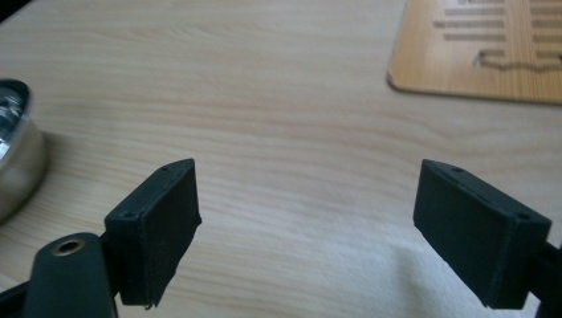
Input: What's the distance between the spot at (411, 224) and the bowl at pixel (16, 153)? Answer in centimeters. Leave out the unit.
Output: 22.6
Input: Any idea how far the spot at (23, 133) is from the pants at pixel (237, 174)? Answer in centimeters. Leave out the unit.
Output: No pants in this image
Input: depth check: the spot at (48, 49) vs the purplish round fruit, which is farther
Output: Purplish round fruit not found
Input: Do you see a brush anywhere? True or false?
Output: False
